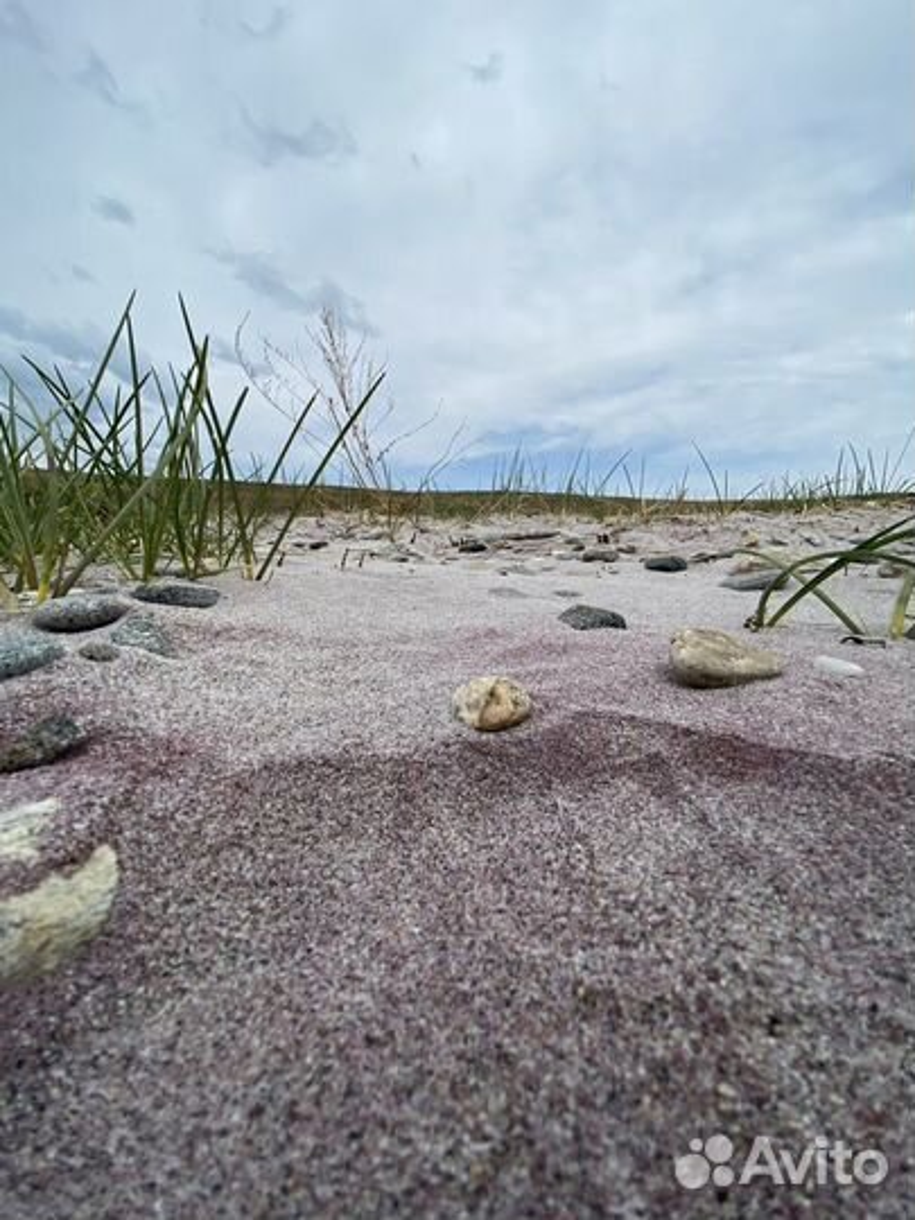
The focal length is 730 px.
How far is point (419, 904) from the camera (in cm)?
17.6
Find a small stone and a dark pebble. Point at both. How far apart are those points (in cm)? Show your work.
Small stone: pixel (719, 660), depth ≈ 27.7 cm
Dark pebble: pixel (177, 595), depth ≈ 40.6 cm
Gap in the image plane ≈ 25.5 cm
Depth gap = 40.6 - 27.7 = 12.9 cm
Distance = √(gap in the image plane² + depth gap²) = √(25.5² + 12.9²) = 28.6 cm
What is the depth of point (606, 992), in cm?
15.3
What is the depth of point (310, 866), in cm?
18.7
